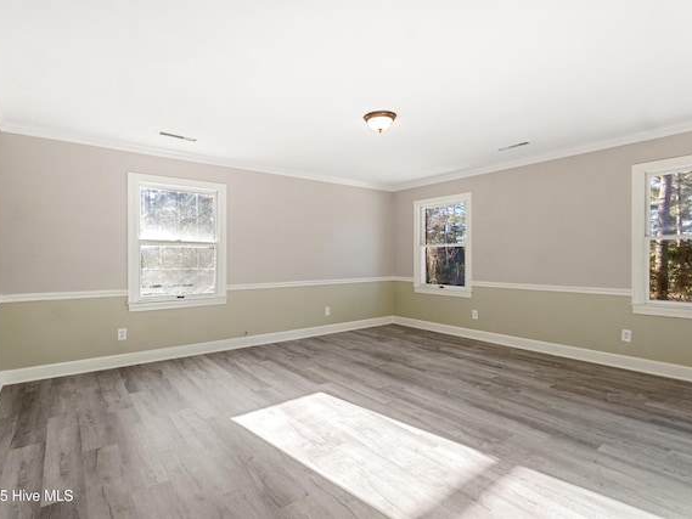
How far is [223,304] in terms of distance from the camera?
16.1 ft

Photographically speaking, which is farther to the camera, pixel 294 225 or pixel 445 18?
pixel 294 225

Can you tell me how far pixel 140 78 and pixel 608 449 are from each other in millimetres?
3992

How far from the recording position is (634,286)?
3909mm

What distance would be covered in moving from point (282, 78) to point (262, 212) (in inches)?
107

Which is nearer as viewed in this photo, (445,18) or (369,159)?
(445,18)

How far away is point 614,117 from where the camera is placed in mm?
3397

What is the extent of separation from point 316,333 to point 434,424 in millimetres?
3254

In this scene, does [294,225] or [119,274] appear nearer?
[119,274]

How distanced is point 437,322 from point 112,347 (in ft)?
14.4

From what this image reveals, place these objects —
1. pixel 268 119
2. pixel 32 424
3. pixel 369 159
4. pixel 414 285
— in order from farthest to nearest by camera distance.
pixel 414 285 → pixel 369 159 → pixel 268 119 → pixel 32 424

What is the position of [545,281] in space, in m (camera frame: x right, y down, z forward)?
(2.50, 0.27, 4.66)

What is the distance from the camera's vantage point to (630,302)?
3.94 meters

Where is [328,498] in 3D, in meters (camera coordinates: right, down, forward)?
(-0.08, 1.20, 1.88)

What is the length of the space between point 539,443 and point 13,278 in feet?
15.5

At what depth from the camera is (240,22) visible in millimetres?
2078

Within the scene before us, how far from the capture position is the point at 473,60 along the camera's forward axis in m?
2.44

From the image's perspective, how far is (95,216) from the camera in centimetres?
407

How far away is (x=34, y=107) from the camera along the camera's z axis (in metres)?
3.24

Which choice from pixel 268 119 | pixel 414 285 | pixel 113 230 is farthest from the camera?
pixel 414 285

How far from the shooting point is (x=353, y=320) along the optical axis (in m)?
6.24

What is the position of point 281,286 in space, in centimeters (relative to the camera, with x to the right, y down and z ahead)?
(-92, 39, 543)

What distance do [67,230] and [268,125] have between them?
92.2 inches
